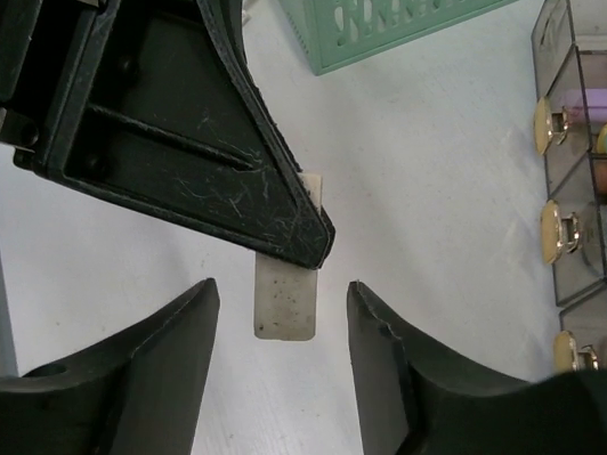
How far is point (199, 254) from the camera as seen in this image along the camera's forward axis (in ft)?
1.115

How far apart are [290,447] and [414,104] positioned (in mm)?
276

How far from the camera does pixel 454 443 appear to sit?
2.03 inches

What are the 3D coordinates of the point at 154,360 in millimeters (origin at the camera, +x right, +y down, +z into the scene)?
(-29, 26, 86)

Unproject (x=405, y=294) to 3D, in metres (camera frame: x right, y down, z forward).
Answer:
(0.070, 0.046, 0.307)

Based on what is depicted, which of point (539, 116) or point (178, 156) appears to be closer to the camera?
point (178, 156)

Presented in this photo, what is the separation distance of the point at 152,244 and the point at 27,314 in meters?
0.109

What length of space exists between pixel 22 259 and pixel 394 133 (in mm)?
318

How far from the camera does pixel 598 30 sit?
0.374 metres

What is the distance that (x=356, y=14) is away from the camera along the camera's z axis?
352 mm

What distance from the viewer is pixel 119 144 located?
133mm

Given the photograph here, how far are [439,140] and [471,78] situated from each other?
0.067 m

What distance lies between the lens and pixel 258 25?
1.404 ft

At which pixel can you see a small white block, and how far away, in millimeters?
(285, 295), 139 millimeters

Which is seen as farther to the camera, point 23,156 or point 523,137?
point 523,137

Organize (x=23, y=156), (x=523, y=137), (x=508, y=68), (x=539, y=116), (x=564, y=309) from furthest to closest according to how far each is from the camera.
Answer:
(x=508, y=68), (x=523, y=137), (x=539, y=116), (x=564, y=309), (x=23, y=156)

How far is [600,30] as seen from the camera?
37.4cm

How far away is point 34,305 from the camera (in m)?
0.341
